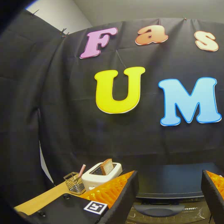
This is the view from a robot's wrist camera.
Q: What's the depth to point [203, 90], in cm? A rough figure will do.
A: The depth at point [203, 90] is 61cm.
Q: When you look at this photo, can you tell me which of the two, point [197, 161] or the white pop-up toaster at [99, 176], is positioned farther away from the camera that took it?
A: Of point [197, 161] and the white pop-up toaster at [99, 176], the one farther from the camera is point [197, 161].
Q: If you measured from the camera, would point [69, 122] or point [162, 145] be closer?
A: Of point [69, 122] and point [162, 145], the shallower in depth is point [162, 145].
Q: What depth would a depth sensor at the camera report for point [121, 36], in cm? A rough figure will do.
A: Point [121, 36] appears at a camera distance of 87cm.
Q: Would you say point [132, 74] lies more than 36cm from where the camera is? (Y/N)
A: Y
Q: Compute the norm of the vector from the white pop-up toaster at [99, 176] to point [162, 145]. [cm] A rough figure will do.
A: The direct distance between the white pop-up toaster at [99, 176] and point [162, 145] works out to 40cm.
